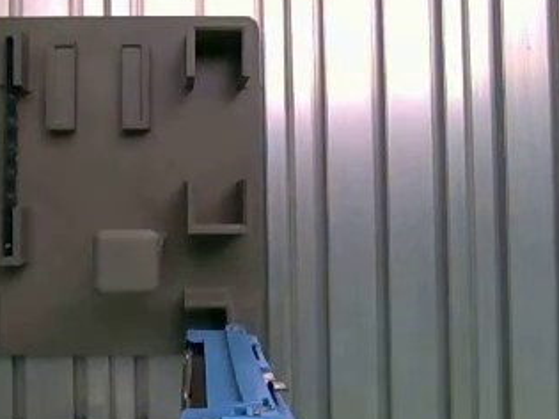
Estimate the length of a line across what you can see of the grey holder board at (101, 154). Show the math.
True size ≈ 21.4 cm
Edges: (101, 18), (101, 354)
Size in pixels = 354 − 18 = 336 px
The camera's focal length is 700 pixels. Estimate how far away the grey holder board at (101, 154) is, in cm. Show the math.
Distance = focal length × true size / size in pixels = 700 × 21.4 / 336 = 44.6 cm
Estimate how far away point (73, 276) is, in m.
0.447
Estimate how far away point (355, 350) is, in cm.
45.7
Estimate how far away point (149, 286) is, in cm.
31.4
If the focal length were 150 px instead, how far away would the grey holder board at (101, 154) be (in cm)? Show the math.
Distance = focal length × true size / size in pixels = 150 × 21.4 / 336 = 9.6 cm
